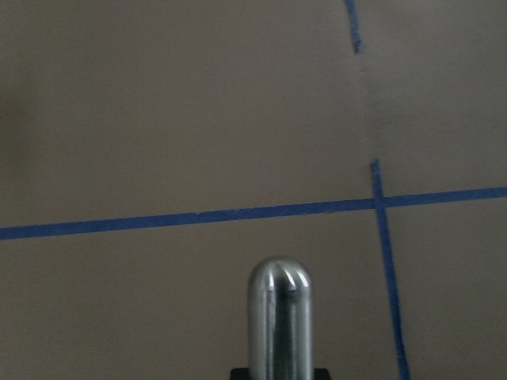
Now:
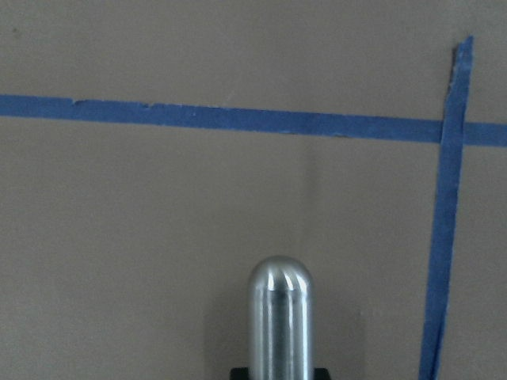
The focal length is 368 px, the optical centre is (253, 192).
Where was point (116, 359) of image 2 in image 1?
[236, 351]
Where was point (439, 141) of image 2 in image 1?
[374, 207]
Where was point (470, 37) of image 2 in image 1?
[376, 159]
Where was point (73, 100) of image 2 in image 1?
[197, 213]
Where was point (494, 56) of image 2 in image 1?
[389, 166]
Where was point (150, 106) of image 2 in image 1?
[236, 211]
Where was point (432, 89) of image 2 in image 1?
[366, 184]
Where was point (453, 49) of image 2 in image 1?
[370, 165]
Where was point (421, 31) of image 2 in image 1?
[356, 159]
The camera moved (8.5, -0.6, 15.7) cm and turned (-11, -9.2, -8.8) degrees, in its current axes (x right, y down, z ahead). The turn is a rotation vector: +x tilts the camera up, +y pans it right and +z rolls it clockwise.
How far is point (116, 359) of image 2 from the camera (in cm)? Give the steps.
Match in image 1: (236, 351)
Lens distortion: small
Without the rotation = (236, 351) rotated by (11, 9.2, 8.8) degrees = (277, 273)
Disparity in x = 277 − 116 = 161 px
Pixels from centre = 277 − 253 = 24 px
Depth = (focal length × move right − pixels from centre × move ahead) / disparity = (368 × 8.5 − 24 × 15.7) / 161 = (3128 − 376.8) / 161 = 2751.2 / 161 = 17.1 cm
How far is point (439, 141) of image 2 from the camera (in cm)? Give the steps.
Match in image 1: (374, 207)
Lens distortion: small
Without the rotation = (374, 207) rotated by (11, 9.2, 8.8) degrees = (446, 159)
Disparity in y = 159 − 141 = 18 px
Pixels from centre = 159 − 192 = -33 px
Depth = (focal length × move down − pixels from centre × move ahead) / disparity = (368 × (-0.6) − (-33) × 15.7) / 18 = (-220.8 − (-518.1)) / 18 = 297.3 / 18 = 16.5 cm
